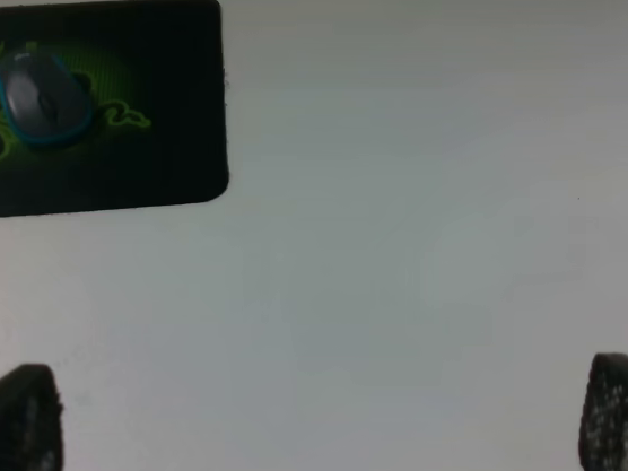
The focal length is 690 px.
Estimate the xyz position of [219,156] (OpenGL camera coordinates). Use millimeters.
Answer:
(-70, 59, -510)

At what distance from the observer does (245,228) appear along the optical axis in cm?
46.9

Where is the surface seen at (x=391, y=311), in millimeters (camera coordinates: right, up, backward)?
(48, -47, -431)

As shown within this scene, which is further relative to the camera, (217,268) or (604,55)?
(604,55)

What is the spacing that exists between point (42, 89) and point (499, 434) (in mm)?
388

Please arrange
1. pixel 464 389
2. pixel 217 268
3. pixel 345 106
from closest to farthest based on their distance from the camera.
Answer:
pixel 464 389
pixel 217 268
pixel 345 106

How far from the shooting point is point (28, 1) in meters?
0.623

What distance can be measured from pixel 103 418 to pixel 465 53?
0.409 m

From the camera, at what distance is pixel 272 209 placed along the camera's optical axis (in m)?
0.480

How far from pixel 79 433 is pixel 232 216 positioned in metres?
0.172

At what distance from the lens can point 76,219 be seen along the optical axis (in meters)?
0.471

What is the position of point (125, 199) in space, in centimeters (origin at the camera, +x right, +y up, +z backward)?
(-13.2, 2.5, -48.2)

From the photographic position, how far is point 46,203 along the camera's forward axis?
478mm

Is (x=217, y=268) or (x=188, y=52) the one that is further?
(x=188, y=52)

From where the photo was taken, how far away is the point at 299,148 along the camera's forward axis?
517 mm

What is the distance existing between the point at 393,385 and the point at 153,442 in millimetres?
138

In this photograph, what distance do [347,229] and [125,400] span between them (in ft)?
0.591

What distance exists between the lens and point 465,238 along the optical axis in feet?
1.529

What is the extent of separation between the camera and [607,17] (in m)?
0.622

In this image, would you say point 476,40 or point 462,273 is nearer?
point 462,273

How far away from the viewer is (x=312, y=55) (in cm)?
58.3

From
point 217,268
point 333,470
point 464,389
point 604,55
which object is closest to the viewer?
point 333,470

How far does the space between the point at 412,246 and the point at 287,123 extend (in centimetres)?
14.7
